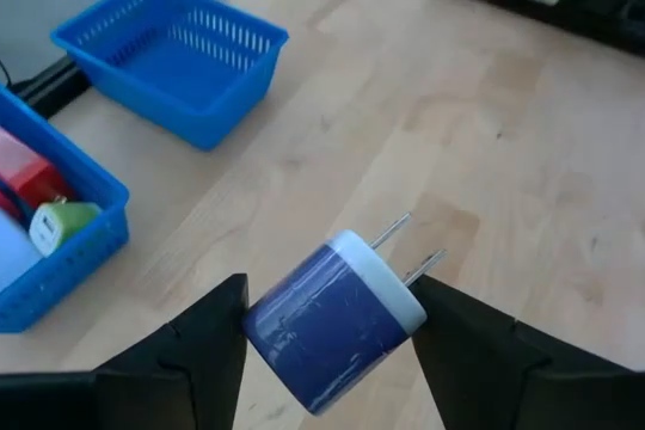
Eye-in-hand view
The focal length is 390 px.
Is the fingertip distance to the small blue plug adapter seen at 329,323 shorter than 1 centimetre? No.
